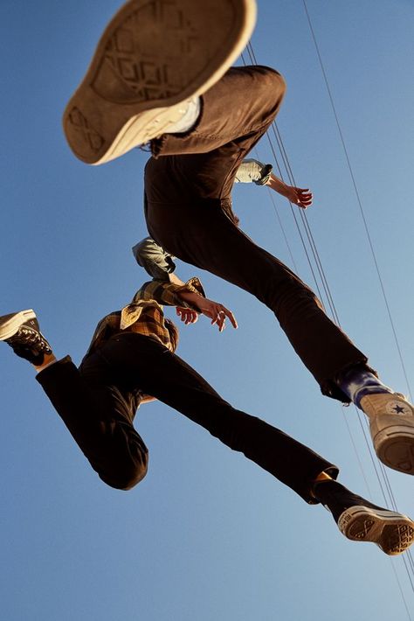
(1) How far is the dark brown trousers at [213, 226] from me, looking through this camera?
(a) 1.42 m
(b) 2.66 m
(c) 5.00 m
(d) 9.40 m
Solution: b
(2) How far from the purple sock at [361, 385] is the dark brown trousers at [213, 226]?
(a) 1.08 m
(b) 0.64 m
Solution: b
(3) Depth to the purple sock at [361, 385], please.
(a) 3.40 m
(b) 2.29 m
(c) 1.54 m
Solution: b
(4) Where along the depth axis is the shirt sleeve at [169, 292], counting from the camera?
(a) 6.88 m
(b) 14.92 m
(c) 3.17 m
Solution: c
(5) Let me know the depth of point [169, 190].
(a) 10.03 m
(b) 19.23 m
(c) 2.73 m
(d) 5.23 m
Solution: c
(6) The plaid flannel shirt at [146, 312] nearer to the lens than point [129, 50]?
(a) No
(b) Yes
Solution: a
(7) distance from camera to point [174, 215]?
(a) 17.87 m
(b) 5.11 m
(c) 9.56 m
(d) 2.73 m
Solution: d
